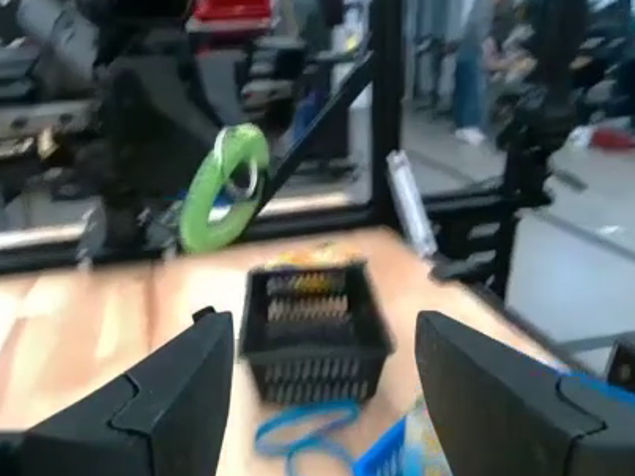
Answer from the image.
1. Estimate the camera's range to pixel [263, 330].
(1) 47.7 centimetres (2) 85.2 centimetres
(1) 47.7 centimetres
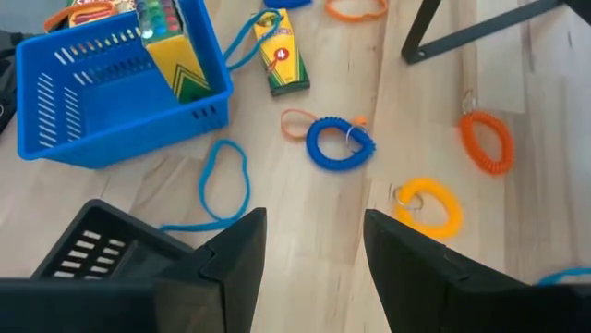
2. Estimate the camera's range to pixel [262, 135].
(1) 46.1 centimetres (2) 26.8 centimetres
(2) 26.8 centimetres
